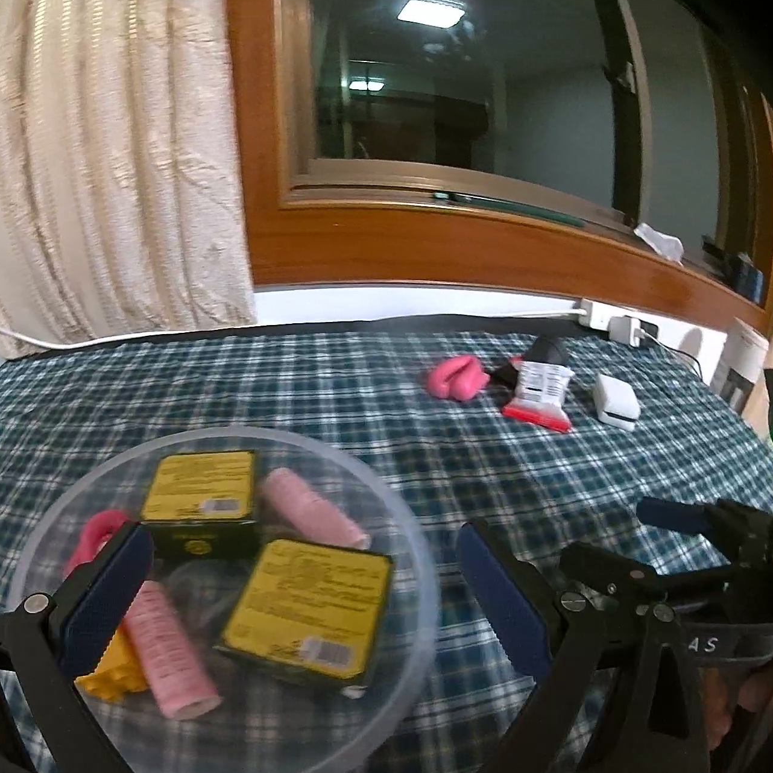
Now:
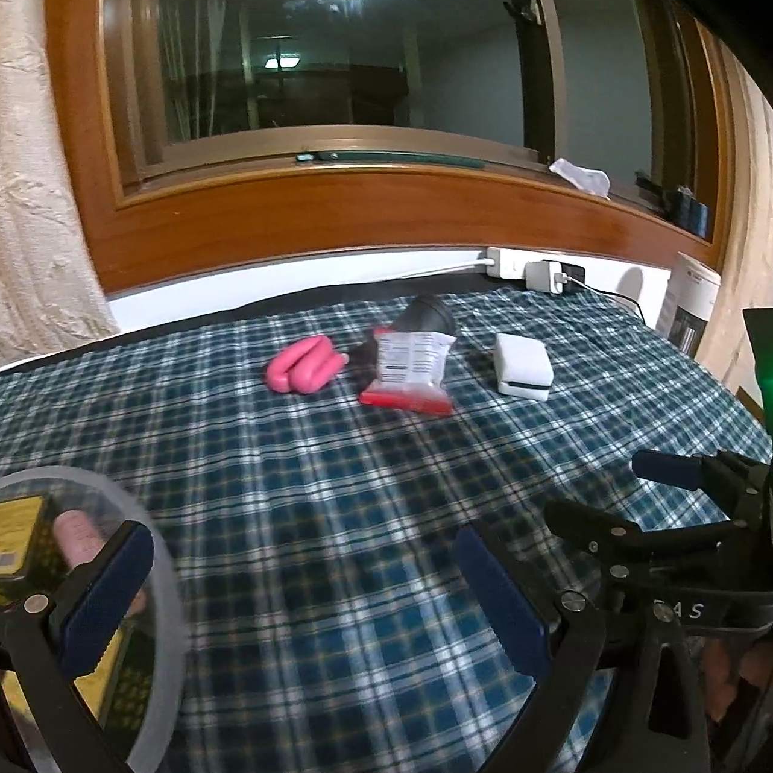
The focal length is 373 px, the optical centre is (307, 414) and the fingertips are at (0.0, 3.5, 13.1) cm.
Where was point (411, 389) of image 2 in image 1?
[543, 407]
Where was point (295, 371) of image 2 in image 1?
[455, 381]
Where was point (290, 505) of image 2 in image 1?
[467, 483]
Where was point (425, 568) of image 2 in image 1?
[568, 535]
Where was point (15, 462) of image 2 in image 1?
[171, 424]
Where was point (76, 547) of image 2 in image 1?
[301, 500]
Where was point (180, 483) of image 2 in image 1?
[369, 459]
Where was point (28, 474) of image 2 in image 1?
[223, 432]
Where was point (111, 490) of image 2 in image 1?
[338, 456]
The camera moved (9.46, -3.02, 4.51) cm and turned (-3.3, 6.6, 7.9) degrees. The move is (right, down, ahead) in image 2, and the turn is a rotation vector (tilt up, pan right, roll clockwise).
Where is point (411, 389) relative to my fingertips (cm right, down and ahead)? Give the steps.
Same point in image 1: (543, 407)
Lens distortion: too large to triangulate
Depth by eye ≈ 24.5 cm
Right of the camera ≈ 7.0 cm
Down from the camera ≈ -1.7 cm
Offset = (right, down, depth) − fingertips = (7.0, -1.7, 24.5) − (0.0, 3.5, 13.1) = (7.0, -5.2, 11.4) cm
Between the fingers? no
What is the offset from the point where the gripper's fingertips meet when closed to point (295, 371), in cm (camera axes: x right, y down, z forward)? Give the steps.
Same point in image 1: (455, 381)
Lens distortion: too large to triangulate
Depth by eye ≈ 26.4 cm
Right of the camera = (x − centre x) × depth / focal length = (295 − 307) × 26.4 / 373 = -0.8 cm
Down from the camera = (y − centre y) × depth / focal length = (371 − 414) × 26.4 / 373 = -3.0 cm
Offset = (right, down, depth) − fingertips = (-0.8, -3.0, 26.4) − (0.0, 3.5, 13.1) = (-0.8, -6.5, 13.3) cm
Between the fingers? no
